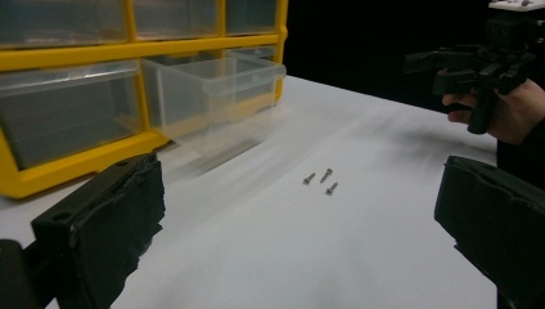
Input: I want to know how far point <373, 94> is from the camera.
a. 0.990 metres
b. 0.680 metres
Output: b
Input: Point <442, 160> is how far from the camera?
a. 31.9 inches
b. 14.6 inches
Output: b
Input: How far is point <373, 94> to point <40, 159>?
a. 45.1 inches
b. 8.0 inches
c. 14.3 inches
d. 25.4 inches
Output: d
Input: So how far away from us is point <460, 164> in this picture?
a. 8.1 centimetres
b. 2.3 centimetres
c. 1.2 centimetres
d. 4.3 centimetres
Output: a
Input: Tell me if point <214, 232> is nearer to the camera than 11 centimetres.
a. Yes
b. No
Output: b
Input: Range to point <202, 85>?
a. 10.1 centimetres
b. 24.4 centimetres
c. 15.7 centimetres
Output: b
